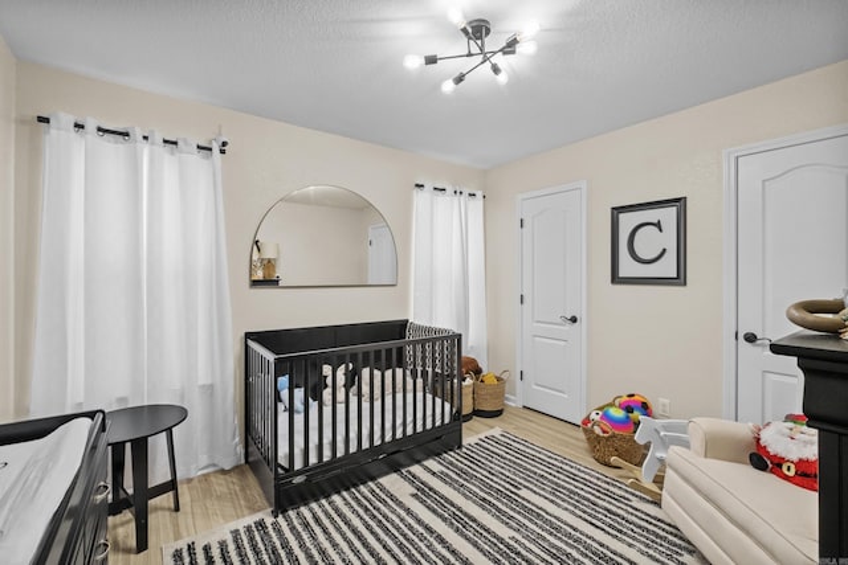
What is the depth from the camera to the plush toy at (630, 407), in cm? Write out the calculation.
Opposite edges: (619, 395), (650, 417)
Real span across the view: about 27.2 cm
Apparent span = sqrt((650 - 619)^2 + (417 - 395)^2) = 38 px
Focal length: about 400 px
Distance from the camera = focal length * real span / apparent span = 400 * 27.2 / 38 = 286.3 cm
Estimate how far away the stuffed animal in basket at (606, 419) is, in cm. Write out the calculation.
Opposite edges: (587, 415), (634, 431)
Real span across the view: about 34.4 cm
Apparent span = sqrt((634 - 587)^2 + (431 - 415)^2) = 50 px
Distance from the camera = focal length * real span / apparent span = 400 * 34.4 / 50 = 275.2 cm
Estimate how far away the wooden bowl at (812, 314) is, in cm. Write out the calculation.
Opposite edges: (785, 310), (845, 309)
Real span across the view: about 11.3 cm
Apparent span = sqrt((845 - 785)^2 + (310 - 309)^2) = 60 px
Distance from the camera = focal length * real span / apparent span = 400 * 11.3 / 60 = 75.3 cm
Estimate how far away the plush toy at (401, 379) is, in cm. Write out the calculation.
Opposite edges: (383, 382), (422, 379)
Real span across the view: about 29.0 cm
Apparent span = sqrt((422 - 383)^2 + (382 - 379)^2) = 39 px
Distance from the camera = focal length * real span / apparent span = 400 * 29.0 / 39 = 297.4 cm
